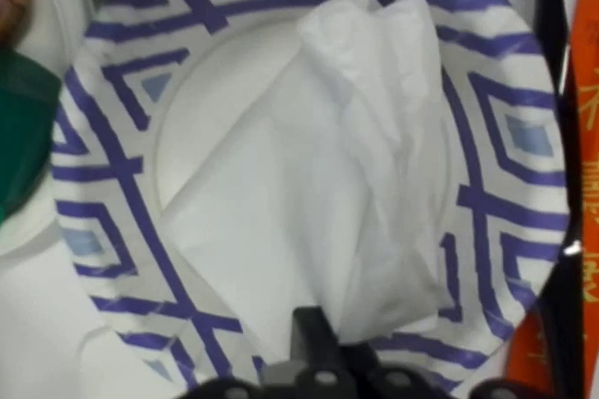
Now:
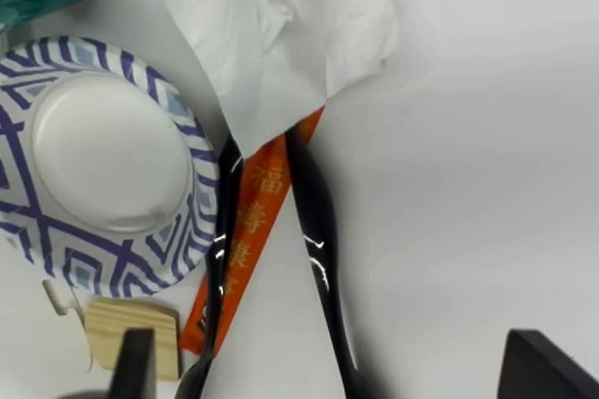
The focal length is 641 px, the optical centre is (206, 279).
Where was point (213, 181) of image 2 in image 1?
[549, 100]
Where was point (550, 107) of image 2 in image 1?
out of view
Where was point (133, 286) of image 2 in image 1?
hidden
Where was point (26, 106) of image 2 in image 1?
[144, 122]
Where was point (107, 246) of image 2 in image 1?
hidden
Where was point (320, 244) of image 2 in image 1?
out of view
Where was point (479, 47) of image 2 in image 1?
out of view
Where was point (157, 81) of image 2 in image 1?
out of view
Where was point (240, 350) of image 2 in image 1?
out of view
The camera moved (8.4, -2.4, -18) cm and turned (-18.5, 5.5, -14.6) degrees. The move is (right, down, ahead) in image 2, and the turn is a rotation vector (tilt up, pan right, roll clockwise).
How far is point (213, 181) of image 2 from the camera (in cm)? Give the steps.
In image 1: (549, 100)
Lens distortion: small
With the camera's turn undone = (549, 100) rotated by (18.5, -5.5, 14.6) degrees = (575, -36)
Disparity in x = 575 - 213 = 362 px
Pixels from centre = 575 - 206 = 369 px
Depth = (focal length * move right - pixels from centre * move ahead) / disparity = (641 * 8.4 - 369 * (-18)) / 362 = (5384.4 - (-6642)) / 362 = 12026.4 / 362 = 33.2 cm
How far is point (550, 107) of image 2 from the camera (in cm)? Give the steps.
In image 1: out of view, so can't triangulate
Depth by eye ~ 29.9 cm
